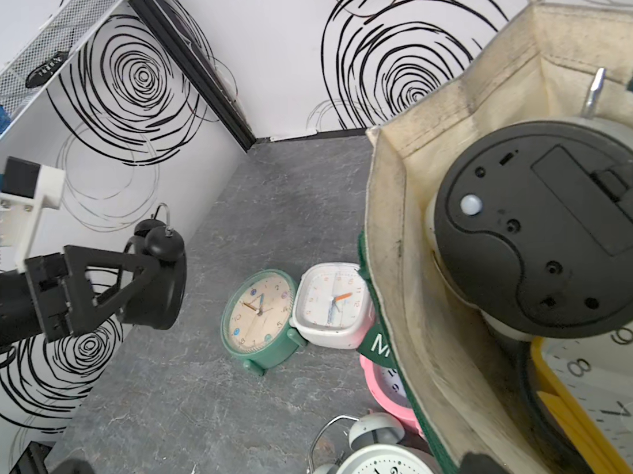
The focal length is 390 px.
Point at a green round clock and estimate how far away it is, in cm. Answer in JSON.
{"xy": [262, 339], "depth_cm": 49.2}
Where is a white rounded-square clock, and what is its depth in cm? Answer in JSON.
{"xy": [331, 312], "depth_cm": 44.7}
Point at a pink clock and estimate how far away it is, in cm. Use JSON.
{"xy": [385, 382], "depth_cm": 37.3}
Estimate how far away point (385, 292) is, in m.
0.205
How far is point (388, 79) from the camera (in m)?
0.612
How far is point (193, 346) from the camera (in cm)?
60.9
